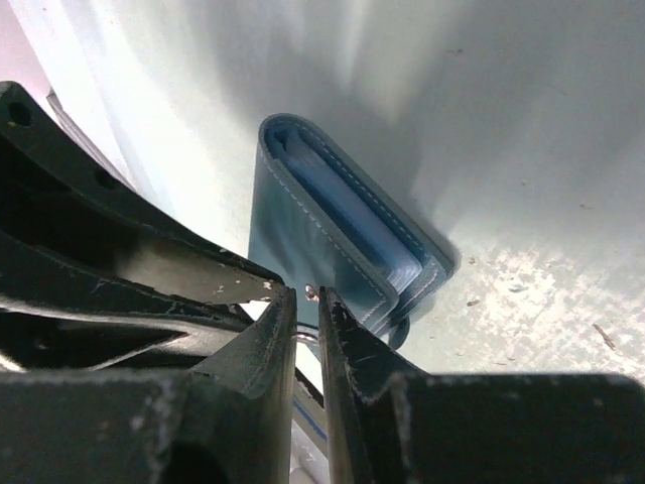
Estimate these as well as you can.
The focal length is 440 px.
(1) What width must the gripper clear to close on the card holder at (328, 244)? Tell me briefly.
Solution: Best guess: 7.4 centimetres.
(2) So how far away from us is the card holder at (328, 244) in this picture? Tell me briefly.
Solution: I'd say 13.9 centimetres.
